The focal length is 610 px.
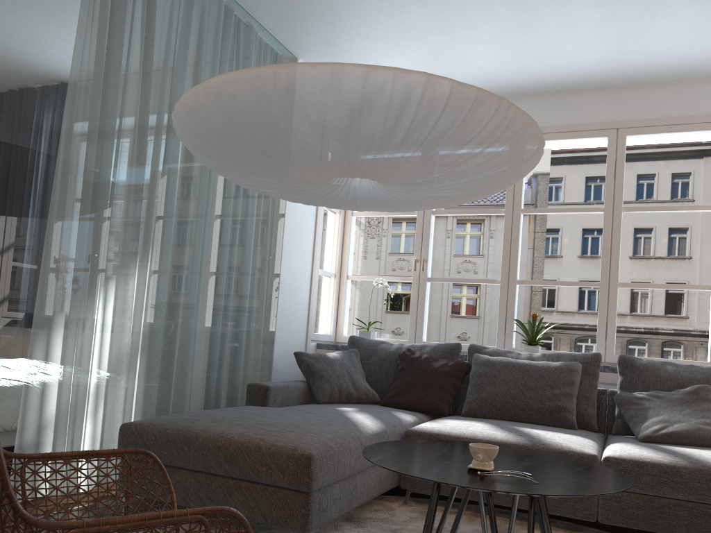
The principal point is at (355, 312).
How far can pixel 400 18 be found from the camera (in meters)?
3.68

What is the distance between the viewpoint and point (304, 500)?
2.32 meters

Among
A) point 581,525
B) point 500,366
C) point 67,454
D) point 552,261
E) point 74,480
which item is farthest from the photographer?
point 552,261

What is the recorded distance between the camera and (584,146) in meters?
27.6

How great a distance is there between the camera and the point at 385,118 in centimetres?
188

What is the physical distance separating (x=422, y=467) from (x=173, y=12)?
2.65 metres

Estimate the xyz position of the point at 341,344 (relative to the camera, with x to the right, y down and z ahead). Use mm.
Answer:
(-112, 263, 5058)

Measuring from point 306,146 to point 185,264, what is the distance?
1509 millimetres

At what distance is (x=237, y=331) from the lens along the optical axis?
381 cm

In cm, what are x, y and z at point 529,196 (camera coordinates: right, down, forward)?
(1668, -1112, 5890)

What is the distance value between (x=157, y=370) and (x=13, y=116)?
1359 mm

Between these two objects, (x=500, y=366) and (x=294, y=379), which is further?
(x=294, y=379)

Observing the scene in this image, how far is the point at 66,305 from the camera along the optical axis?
264cm

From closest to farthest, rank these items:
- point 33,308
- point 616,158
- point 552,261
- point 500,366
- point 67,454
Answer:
point 67,454 < point 33,308 < point 500,366 < point 616,158 < point 552,261

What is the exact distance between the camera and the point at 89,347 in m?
2.76

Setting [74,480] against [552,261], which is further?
[552,261]

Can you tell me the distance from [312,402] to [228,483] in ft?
5.05

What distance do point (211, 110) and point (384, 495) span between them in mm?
2222

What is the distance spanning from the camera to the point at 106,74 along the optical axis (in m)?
2.77

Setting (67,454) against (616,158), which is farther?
(616,158)

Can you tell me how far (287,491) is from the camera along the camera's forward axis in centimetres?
235

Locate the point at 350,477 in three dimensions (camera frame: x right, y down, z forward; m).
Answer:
(-0.02, 0.72, 2.66)

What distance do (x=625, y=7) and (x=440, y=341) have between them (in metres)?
59.7
